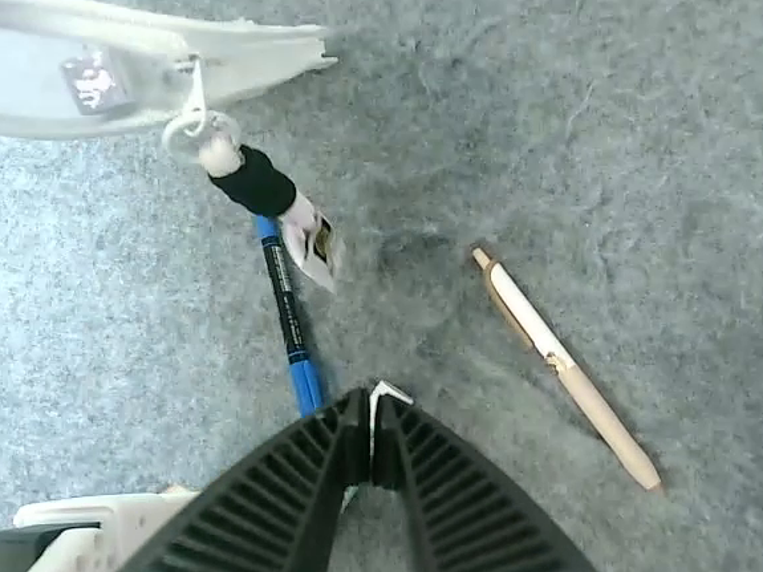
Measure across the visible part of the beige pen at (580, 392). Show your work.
True size ≈ 14.2 cm
Endpoints: (472, 250), (655, 489)
Size in pixels = √((655 - 472)² + (489 - 250)²) = 301 px
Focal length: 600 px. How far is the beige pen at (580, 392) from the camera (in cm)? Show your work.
Distance = focal length · true size / size in pixels = 600 · 14.2 / 301 = 28.3 cm
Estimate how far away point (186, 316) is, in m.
0.35
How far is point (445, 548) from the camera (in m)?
0.09
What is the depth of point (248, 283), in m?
0.34
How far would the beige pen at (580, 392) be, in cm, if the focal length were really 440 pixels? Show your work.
Distance = focal length · true size / size in pixels = 440 · 14.2 / 301 = 20.8 cm
